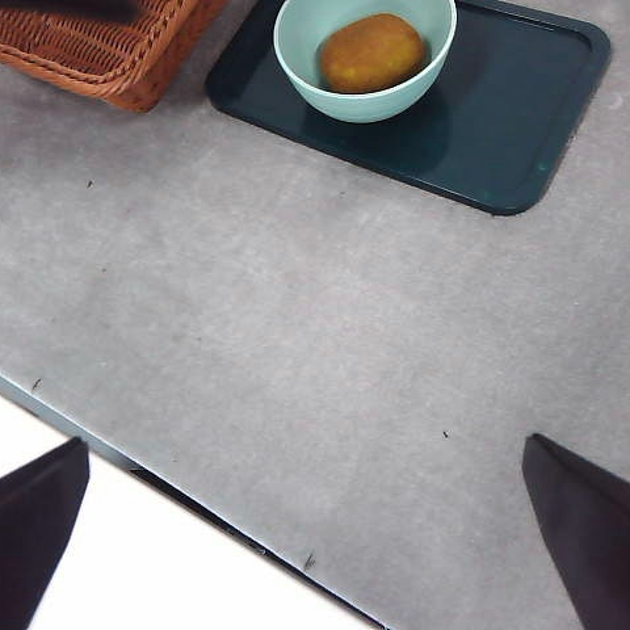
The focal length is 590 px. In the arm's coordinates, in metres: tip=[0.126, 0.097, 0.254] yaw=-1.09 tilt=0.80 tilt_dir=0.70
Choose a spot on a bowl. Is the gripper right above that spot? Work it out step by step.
Bowl: pixel (309, 32)
Spot straight below the gripper: (397, 527)
Offset right in the image: about -0.040 m
Offset up in the image: about 0.329 m
Image right, in the arm's axes = (cos(yaw), sin(yaw)) = (cos(-1.09), sin(-1.09)) = (0.462, -0.887)
Image up, in the arm's axes = (-sin(yaw), cos(yaw)) = (0.887, 0.462)
Move = offset right * image right + offset up * image up = -0.040 * (0.462, -0.887) + 0.329 * (0.887, 0.462) = (0.273, 0.187) m
Target = tip + move = (0.126, 0.097) + (0.273, 0.187) = (0.399, 0.284) m
Length of the move = sqrt(0.273^2 + 0.187^2) = 0.331 m
Lined up (within 0.02 m)? 0.331 >= 0.02, so no
